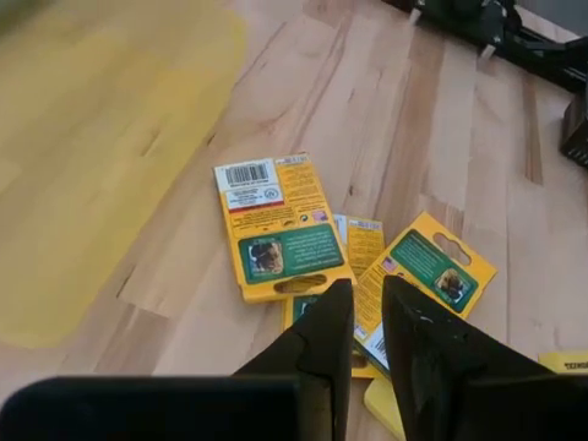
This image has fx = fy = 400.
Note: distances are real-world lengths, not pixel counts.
distance between the spot at pixel (206, 154) and the spot at pixel (21, 324)	157 millimetres
the spot at pixel (461, 300) distance from viewpoint	265 millimetres
nearer item, the spot at pixel (104, 97) vs the spot at pixel (252, 278)	the spot at pixel (252, 278)
farther target (the spot at pixel (206, 154), the spot at pixel (337, 259))	the spot at pixel (206, 154)
depth order the spot at pixel (21, 324) vs the spot at pixel (456, 333) - farther	the spot at pixel (21, 324)
